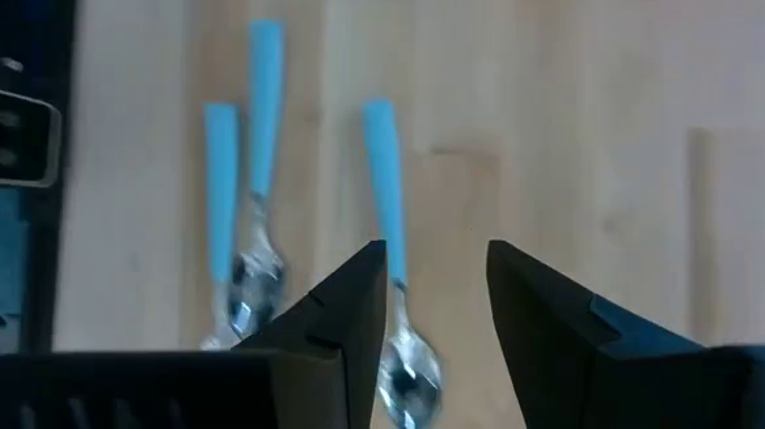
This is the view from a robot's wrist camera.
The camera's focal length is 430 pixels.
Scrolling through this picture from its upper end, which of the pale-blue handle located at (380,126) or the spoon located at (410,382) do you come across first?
the pale-blue handle
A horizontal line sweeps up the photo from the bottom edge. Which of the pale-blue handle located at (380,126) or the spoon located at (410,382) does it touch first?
the spoon
